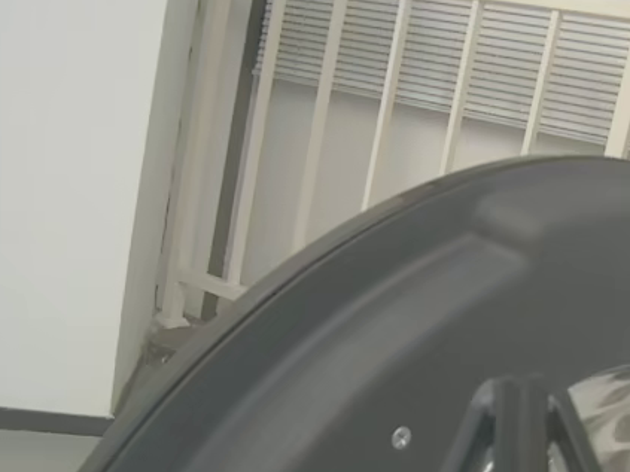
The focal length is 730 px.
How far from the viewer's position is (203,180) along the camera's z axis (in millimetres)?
2225

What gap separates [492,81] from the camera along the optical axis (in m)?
1.77

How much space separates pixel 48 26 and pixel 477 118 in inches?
34.97

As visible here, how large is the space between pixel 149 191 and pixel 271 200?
19.90 inches

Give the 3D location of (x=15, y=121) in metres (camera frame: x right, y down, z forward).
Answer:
(-0.519, -0.199, 1.551)

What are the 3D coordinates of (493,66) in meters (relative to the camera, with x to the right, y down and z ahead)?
(0.427, -0.415, 1.777)

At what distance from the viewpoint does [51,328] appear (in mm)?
1618

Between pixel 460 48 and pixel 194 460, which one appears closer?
pixel 194 460

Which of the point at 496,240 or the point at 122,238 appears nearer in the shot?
the point at 496,240

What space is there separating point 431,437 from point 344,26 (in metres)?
1.91

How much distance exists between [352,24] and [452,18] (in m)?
0.29

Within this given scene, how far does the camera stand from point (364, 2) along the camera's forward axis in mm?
2012

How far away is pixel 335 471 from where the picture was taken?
0.710 feet

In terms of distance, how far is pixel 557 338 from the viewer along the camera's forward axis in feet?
0.84

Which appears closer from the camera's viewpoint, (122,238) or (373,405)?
(373,405)

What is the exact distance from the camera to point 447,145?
1814 millimetres

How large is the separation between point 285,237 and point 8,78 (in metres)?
0.75

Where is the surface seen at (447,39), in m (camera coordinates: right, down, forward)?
(0.327, -0.490, 1.859)

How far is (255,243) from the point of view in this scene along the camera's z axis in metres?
2.16

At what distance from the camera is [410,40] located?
6.309ft

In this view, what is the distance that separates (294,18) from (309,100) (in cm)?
23.3
